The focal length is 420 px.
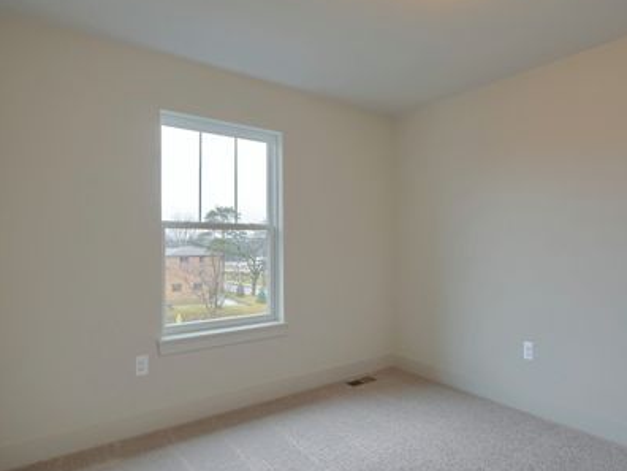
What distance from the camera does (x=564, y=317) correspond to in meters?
2.73

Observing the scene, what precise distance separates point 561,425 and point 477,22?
2614 mm

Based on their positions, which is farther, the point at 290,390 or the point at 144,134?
the point at 290,390

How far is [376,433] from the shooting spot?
2.69m

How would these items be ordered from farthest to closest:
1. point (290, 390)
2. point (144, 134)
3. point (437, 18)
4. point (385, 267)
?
point (385, 267), point (290, 390), point (144, 134), point (437, 18)

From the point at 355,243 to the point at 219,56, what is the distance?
188 centimetres

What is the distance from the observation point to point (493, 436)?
257cm

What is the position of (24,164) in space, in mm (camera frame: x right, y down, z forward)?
(-1575, -391, 2502)

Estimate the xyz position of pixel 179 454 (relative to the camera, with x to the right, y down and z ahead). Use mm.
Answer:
(-756, 1268, 2518)

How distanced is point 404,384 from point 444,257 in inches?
45.0

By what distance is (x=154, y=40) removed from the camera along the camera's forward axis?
2718 millimetres

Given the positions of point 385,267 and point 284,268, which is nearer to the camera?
point 284,268

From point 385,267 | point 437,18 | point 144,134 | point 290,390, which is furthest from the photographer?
point 385,267

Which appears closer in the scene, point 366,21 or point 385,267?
point 366,21

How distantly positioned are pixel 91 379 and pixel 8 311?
0.59m

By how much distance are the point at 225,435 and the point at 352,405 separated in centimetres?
95

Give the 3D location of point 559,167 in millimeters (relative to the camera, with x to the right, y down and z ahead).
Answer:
(1708, -468, 2768)

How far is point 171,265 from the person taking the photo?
3013mm

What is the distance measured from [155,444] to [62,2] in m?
2.51

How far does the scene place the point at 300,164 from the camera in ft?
11.6

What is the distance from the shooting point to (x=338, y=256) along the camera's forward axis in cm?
375

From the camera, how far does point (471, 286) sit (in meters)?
3.36

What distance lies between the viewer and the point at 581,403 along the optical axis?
2.62 m
